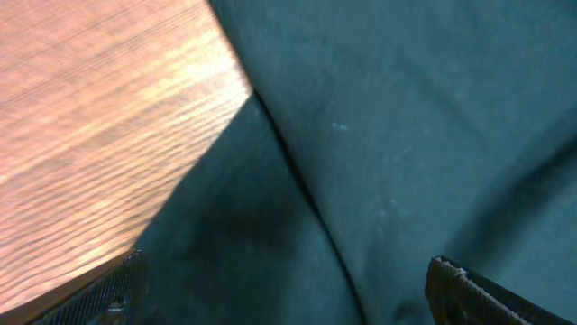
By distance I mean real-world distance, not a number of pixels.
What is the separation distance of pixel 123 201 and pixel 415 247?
0.522 ft

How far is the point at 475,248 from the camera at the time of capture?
0.156m

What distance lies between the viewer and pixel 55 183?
0.519ft

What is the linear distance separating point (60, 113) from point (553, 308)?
287mm

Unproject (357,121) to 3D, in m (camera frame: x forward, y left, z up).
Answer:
(0.161, -0.037, 0.023)

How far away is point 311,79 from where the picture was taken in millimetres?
163

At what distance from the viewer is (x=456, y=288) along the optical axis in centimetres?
7.9

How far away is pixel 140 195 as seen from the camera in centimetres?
15.8

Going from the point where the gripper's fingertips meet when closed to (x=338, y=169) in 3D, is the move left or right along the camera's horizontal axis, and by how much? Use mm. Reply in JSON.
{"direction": "right", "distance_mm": 28}

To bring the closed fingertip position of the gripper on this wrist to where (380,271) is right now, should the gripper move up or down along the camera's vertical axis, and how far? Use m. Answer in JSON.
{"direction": "down", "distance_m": 0.024}

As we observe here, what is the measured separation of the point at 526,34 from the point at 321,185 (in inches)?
5.74

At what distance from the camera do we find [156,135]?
160 mm

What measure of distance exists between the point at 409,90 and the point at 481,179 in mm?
62

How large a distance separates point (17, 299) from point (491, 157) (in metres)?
0.265

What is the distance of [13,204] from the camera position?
15.7 cm

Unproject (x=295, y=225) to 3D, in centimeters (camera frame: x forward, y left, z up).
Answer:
(15.7, -0.3, -3.3)

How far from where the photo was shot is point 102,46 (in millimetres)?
164

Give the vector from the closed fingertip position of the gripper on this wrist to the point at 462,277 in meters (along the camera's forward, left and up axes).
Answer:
(-0.018, -0.047, 0.003)

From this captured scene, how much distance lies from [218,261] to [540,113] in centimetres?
19.5

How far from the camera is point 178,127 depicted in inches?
6.33

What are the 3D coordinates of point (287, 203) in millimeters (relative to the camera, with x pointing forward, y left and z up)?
(158, 1, -22)

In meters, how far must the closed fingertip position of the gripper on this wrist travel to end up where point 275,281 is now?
0.066
